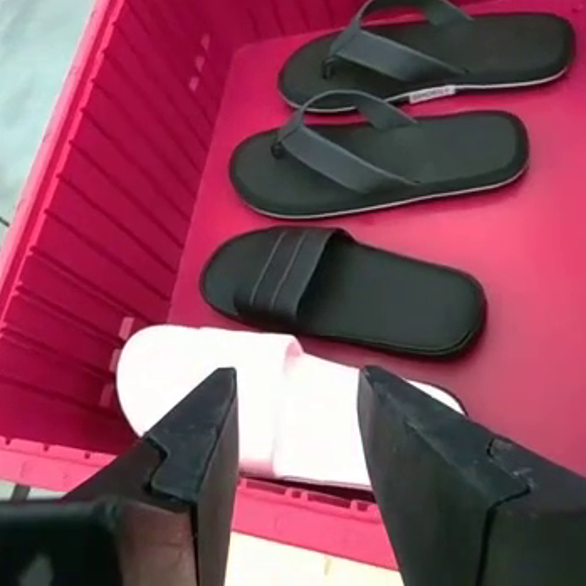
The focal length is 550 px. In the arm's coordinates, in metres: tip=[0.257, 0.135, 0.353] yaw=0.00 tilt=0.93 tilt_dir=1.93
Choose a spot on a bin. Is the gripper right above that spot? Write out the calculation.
Bin: at (378, 326)
Going straight down, the gripper lands at: (472, 531)
Gap right in the image ≈ -0.042 m
Gap up in the image ≈ 0.155 m
Image right, in the arm's axes = (cos(yaw), sin(yaw)) = (cos(0.00), sin(0.00)) = (1.000, 0.000)
Image up, in the arm's axes = (-sin(yaw), cos(yaw)) = (0.000, 1.000)
Move = gap right * image right + gap up * image up = -0.042 * (1.000, 0.000) + 0.155 * (0.000, 1.000) = (-0.042, 0.155) m
Target = tip + move = (0.257, 0.135) + (-0.042, 0.155) = (0.215, 0.290) m
Distance to move = sqrt((-0.042)^2 + 0.155^2) = 0.161 m
Lined up (within 0.02 m)? 0.161 >= 0.02, so no
